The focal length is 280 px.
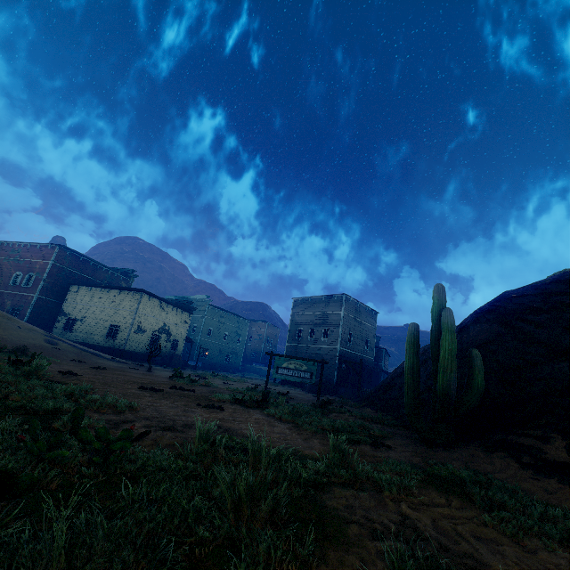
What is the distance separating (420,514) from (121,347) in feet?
104

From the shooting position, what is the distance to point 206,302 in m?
52.7

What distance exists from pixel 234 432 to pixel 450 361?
16.6 ft

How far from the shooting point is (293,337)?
36.2m

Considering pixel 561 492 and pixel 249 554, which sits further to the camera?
pixel 561 492

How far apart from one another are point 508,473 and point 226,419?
211 inches

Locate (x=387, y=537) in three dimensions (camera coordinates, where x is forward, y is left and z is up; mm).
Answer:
(2348, -847, -2080)

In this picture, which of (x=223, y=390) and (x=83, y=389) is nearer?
(x=83, y=389)

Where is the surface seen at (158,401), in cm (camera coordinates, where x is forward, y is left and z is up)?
(701, 310, -286)

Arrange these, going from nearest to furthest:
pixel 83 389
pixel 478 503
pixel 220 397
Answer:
pixel 478 503 < pixel 83 389 < pixel 220 397

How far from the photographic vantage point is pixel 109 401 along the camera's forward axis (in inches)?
212

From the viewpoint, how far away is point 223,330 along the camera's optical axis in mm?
55031

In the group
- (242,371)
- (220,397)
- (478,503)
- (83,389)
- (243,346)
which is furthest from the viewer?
(242,371)

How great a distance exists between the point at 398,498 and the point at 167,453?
2.69m

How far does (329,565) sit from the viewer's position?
1812mm

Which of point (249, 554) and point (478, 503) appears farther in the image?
point (478, 503)

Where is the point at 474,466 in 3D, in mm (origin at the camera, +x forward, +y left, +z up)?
(5363, -3562, -3411)

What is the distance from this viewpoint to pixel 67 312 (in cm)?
3203

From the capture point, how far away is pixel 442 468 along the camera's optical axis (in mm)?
4824

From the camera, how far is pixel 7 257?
34219mm

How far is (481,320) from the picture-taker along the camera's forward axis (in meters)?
10.1

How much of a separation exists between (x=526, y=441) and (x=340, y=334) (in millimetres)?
25959

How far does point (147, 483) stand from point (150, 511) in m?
0.53
